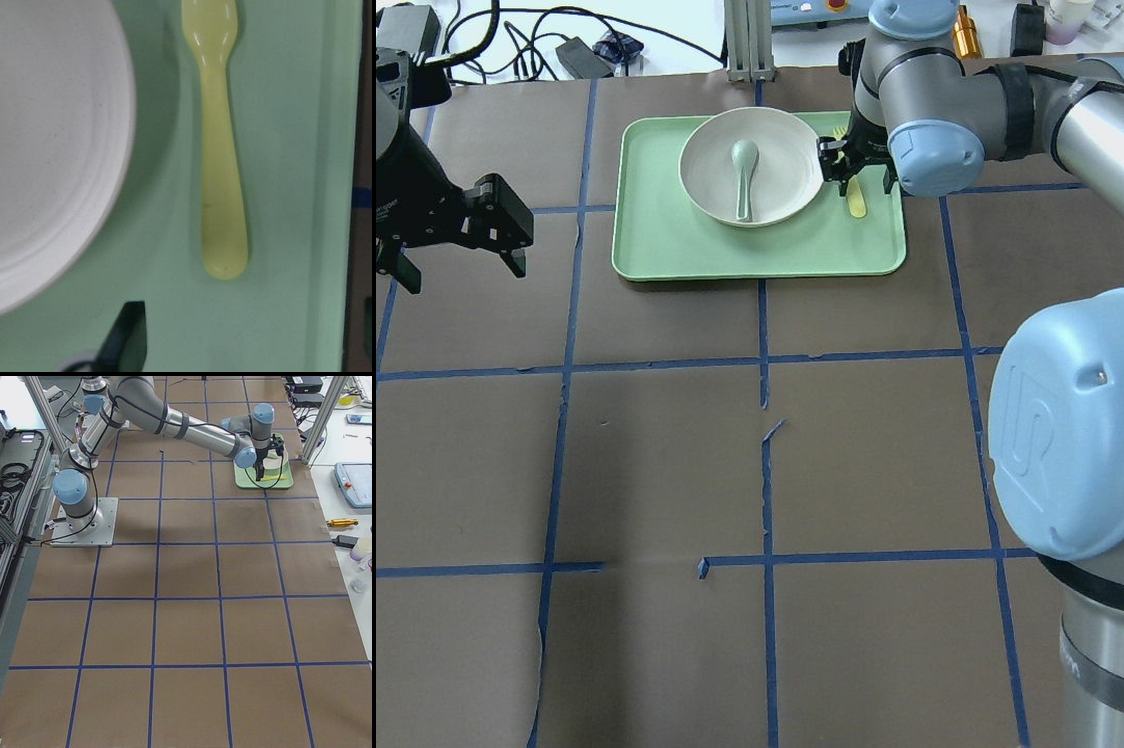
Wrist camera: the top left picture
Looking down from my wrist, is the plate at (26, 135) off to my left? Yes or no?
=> yes
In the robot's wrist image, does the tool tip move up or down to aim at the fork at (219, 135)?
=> up
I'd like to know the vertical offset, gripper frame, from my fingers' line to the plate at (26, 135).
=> up 0.071 metres
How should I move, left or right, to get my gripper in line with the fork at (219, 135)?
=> left
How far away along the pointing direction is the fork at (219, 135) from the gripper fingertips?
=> 0.038 metres
